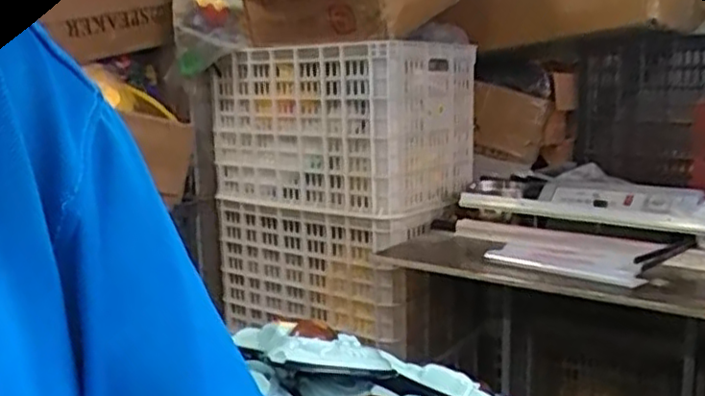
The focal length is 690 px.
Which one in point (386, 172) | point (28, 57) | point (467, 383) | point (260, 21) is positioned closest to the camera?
point (28, 57)

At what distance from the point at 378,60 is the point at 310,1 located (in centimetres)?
21.1

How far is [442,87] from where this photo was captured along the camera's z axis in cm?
160.9

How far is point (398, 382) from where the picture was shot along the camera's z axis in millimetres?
1120

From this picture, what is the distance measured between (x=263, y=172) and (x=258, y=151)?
0.053m

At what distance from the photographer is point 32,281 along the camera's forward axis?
0.643ft

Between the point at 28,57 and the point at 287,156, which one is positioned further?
the point at 287,156

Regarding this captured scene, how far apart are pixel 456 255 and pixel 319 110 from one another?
1.461 ft

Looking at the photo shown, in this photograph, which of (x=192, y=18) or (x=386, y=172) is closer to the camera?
(x=386, y=172)

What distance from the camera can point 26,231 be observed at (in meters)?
0.195

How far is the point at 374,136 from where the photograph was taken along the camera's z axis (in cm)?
148.0

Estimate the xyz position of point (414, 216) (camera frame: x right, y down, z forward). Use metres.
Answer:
(0.142, 0.043, 1.589)

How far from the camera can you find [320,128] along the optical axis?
5.141 feet

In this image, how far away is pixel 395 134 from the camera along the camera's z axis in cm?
146.4

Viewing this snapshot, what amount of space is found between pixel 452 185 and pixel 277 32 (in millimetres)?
545

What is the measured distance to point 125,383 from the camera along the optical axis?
22.1 cm

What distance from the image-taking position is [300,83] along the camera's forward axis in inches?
62.03

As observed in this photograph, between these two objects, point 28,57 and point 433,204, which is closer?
point 28,57

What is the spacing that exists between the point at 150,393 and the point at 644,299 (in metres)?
1.044

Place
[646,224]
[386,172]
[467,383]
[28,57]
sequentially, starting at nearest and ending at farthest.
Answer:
[28,57]
[467,383]
[646,224]
[386,172]

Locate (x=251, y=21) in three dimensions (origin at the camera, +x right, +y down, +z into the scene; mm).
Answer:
(-241, -420, 1651)

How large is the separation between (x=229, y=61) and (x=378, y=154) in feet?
1.594

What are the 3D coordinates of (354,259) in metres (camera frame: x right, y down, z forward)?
(0.005, 0.141, 1.572)
